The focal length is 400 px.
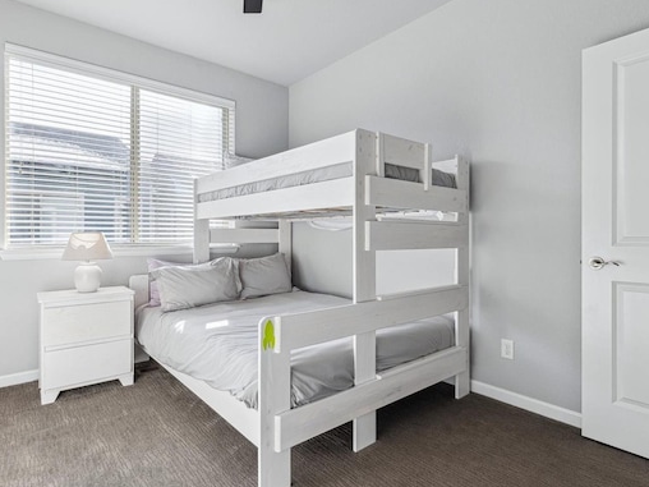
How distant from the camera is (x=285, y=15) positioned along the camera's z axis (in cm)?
285

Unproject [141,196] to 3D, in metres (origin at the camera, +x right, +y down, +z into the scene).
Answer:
(-1.50, -0.38, 3.25)

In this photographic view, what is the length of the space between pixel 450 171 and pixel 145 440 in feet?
7.44

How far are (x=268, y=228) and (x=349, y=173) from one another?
2227 mm

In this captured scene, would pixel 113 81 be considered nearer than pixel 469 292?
No

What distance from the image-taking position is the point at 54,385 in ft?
7.94

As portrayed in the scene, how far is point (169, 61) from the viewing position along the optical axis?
3348 mm

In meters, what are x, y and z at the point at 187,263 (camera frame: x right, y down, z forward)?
(-1.18, 0.18, 3.41)

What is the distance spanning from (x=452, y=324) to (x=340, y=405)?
3.52ft

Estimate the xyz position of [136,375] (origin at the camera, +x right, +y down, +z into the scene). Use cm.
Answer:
(-139, 97, 292)

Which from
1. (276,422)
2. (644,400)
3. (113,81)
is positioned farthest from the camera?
(113,81)

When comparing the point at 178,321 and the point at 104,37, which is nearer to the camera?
the point at 178,321

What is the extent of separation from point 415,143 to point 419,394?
5.22 feet

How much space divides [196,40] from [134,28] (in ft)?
1.45

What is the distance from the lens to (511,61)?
243 cm

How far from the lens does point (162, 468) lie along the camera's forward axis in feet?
5.73

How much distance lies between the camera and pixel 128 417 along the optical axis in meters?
2.24

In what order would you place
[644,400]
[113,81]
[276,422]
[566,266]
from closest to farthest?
[276,422]
[644,400]
[566,266]
[113,81]

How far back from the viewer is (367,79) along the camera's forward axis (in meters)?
3.34

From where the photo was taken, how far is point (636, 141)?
1894 mm

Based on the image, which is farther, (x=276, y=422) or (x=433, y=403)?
(x=433, y=403)

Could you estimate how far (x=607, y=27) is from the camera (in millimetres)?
2066

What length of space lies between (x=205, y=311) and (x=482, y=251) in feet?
6.14
